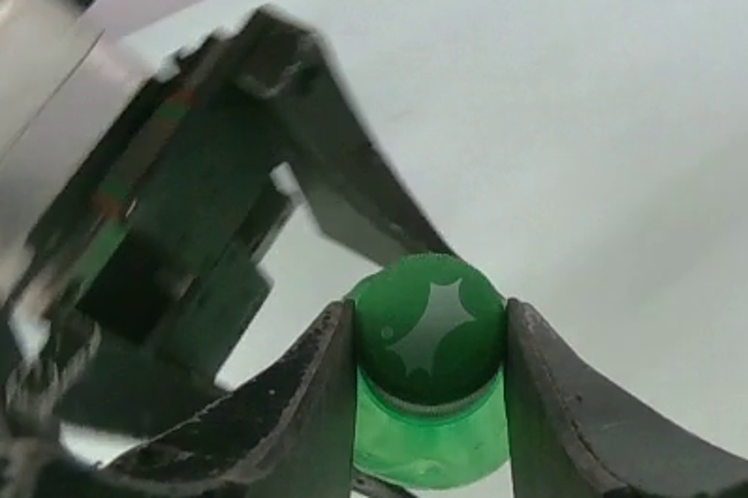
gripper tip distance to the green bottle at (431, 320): 0.5 in
